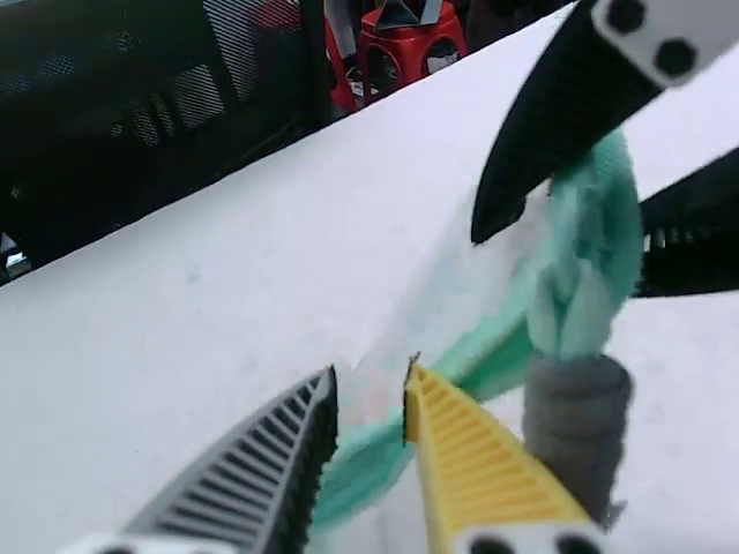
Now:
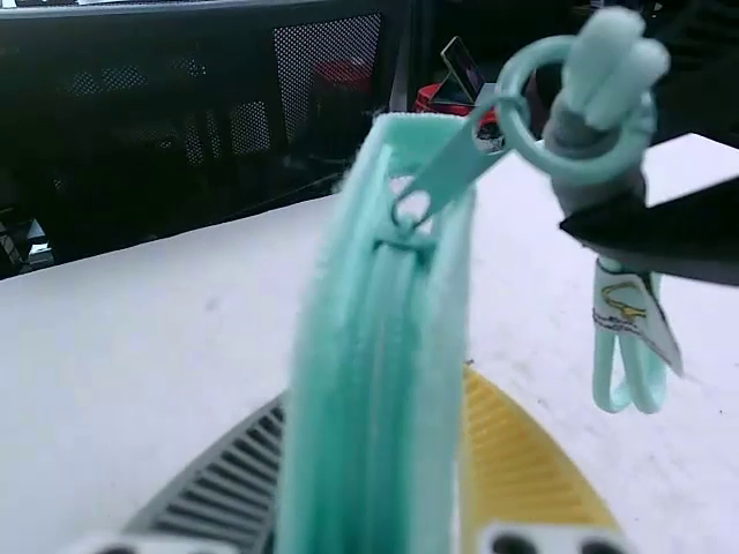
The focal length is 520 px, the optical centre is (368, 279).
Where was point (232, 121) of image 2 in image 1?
[176, 90]
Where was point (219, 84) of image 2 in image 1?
[154, 54]
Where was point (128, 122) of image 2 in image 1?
[71, 112]
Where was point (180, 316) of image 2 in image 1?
[162, 296]
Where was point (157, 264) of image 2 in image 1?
[130, 250]
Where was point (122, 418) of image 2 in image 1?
[125, 402]
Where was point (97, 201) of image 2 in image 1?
[60, 197]
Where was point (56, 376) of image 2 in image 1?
[54, 375]
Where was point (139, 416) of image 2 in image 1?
[140, 397]
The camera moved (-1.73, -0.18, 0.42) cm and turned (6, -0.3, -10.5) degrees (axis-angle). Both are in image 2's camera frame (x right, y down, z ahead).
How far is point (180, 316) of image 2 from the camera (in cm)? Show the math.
Match in image 1: (162, 296)
Lens distortion: small
Without the rotation = (162, 296) rotated by (-6, 0.3, 10.5) degrees = (159, 313)
Parallax in x = 159 − 180 = -21 px
Pixels from centre = 159 − 368 = -209 px
Depth = (focal length × move right − pixels from centre × move ahead) / parallax = (520 × (-1.73) − (-209) × 0.42) / (-21) = (-899.6 − (-87.78)) / (-21) = -811.82 / (-21) = 38.7 cm
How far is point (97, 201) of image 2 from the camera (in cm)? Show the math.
Match in image 1: (60, 197)
Lens distortion: small
Without the rotation = (60, 197) rotated by (-6, 0.3, 10.5) degrees = (83, 199)
Parallax in x = 83 − 97 = -14 px
Pixels from centre = 83 − 368 = -285 px
Depth = (focal length × move right − pixels from centre × move ahead) / parallax = (520 × (-1.73) − (-285) × 0.42) / (-14) = (-899.6 − (-119.7)) / (-14) = -779.9 / (-14) = 55.7 cm
